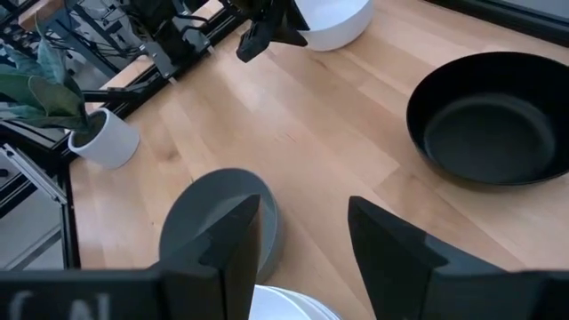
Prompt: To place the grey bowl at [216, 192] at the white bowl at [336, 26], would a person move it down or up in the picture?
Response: up

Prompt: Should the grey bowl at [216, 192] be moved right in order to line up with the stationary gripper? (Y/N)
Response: Y

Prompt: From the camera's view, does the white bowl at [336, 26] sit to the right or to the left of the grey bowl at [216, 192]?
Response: right

